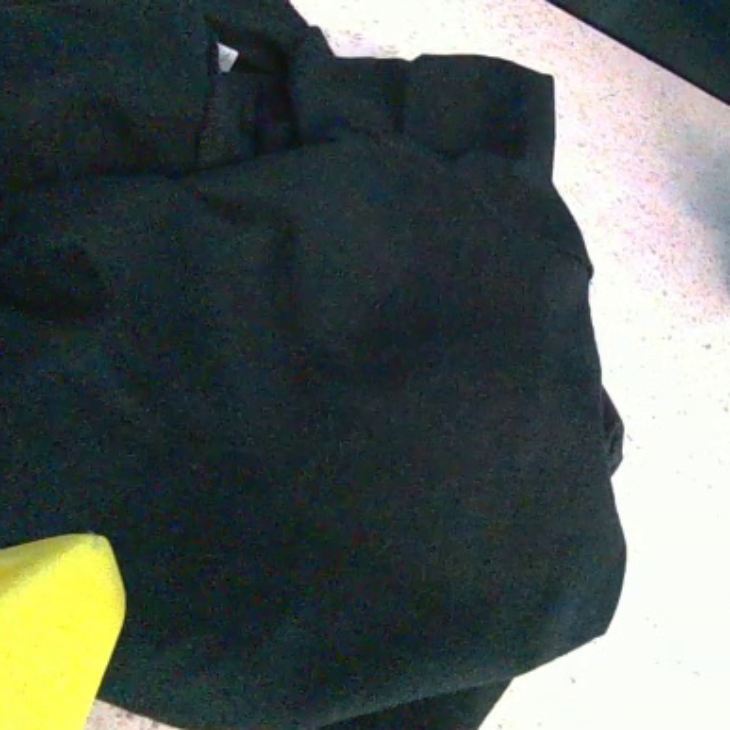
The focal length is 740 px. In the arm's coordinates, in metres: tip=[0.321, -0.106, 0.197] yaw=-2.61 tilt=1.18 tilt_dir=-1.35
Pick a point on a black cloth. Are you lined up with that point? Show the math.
Black cloth: at (248, 323)
Spot straight below the gripper: (187, 681)
Error right in the image: about -0.008 m, ignoring height (the point only appears right of the landing spot because of the viewpoint)
Error up in the image: about 0.089 m
Image right, in the arm's axes = (cos(yaw), sin(yaw)) = (cos(-2.61), sin(-2.61)) = (-0.862, -0.507)
Image up, in the arm's axes = (-sin(yaw), cos(yaw)) = (0.507, -0.862)
Move = error right * image right + error up * image up = -0.008 * (-0.862, -0.507) + 0.089 * (0.507, -0.862) = (0.052, -0.073) m
Target = tip + move = (0.321, -0.106) + (0.052, -0.073) = (0.373, -0.179) m
Distance to move = sqrt(0.052^2 + (-0.073)^2) = 0.090 m
Lined up (within 0.02 m)? 0.090 >= 0.02, so no
